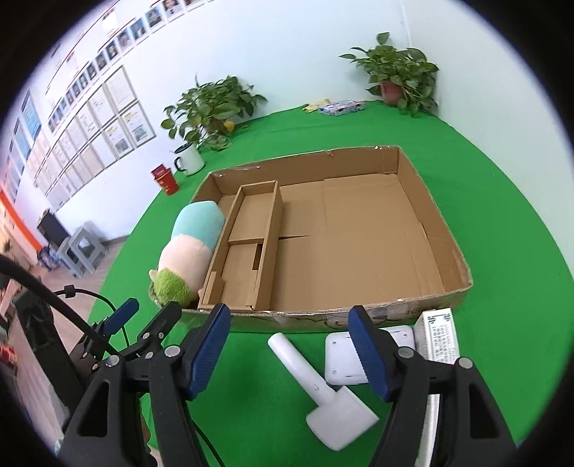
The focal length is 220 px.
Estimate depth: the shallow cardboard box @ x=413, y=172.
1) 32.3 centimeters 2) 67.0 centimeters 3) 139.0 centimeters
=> 1
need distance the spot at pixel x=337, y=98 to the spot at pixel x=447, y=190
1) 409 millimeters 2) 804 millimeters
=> 2
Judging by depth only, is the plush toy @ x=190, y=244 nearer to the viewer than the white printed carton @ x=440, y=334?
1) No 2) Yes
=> 1
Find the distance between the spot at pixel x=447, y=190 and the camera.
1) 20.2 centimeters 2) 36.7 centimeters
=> 2
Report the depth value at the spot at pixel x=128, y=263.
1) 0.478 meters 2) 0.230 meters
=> 1
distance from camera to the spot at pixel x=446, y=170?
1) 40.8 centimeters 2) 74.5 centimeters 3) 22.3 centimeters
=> 1
